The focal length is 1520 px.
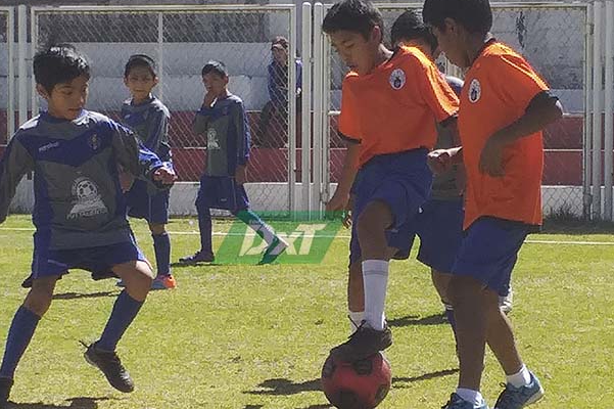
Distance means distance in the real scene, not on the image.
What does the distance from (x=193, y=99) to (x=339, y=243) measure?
620cm

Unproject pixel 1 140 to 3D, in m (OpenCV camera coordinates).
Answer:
(-4.02, -0.84, 19.89)

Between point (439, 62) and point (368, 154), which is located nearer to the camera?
point (368, 154)

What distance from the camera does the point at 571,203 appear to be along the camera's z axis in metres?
17.2

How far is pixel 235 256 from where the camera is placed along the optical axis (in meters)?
13.2

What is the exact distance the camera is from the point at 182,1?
24656mm

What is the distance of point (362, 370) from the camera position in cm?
635

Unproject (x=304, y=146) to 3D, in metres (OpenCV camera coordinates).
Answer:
(-0.02, -0.66, 17.40)

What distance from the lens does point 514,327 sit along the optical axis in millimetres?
8750

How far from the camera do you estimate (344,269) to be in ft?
39.1

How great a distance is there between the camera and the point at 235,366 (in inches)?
295

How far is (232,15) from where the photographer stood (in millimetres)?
22709

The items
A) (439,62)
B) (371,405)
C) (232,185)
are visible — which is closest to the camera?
(371,405)

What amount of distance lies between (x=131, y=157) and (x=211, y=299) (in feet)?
11.0

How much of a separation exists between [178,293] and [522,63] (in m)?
4.97

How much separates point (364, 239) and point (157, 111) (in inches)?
181

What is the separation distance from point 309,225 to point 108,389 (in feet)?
30.9

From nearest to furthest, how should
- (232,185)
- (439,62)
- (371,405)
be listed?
(371,405), (232,185), (439,62)

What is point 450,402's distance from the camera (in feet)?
19.1

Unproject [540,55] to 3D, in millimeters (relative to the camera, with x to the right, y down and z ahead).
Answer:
(3422, -2175, 22274)

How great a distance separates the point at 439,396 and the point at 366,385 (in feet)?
1.69

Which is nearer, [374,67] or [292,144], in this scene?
[374,67]

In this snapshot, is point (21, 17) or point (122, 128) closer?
point (122, 128)
